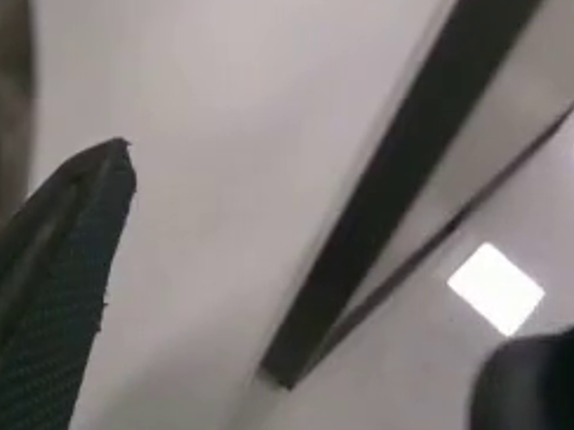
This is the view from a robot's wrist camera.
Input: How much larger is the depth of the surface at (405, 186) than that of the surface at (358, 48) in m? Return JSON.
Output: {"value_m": 0.29}
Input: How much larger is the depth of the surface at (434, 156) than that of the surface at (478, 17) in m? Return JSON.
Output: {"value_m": 0.10}
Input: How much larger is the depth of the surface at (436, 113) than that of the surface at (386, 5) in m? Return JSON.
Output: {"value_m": 0.24}
